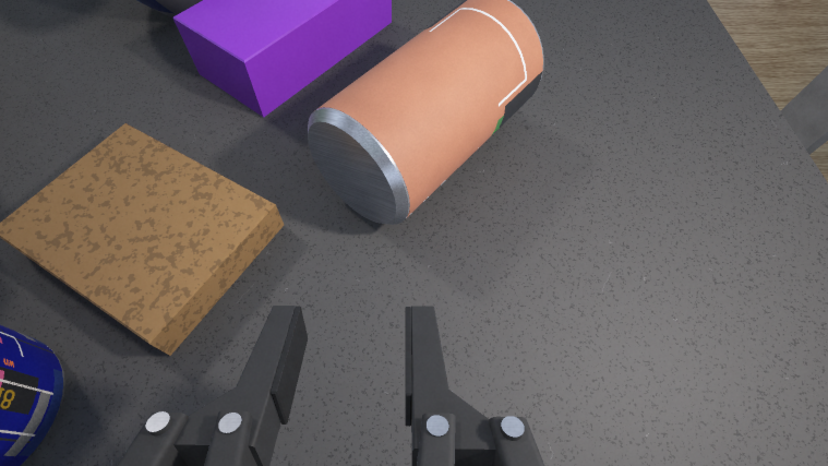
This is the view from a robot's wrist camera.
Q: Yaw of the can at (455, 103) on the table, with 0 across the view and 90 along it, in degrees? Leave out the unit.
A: 50
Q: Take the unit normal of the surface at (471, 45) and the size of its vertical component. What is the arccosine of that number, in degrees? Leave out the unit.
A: 15
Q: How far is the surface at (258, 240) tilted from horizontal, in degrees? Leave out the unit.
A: 90
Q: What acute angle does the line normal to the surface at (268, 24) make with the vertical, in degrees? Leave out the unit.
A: 0
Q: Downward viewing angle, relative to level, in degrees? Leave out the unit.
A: 58
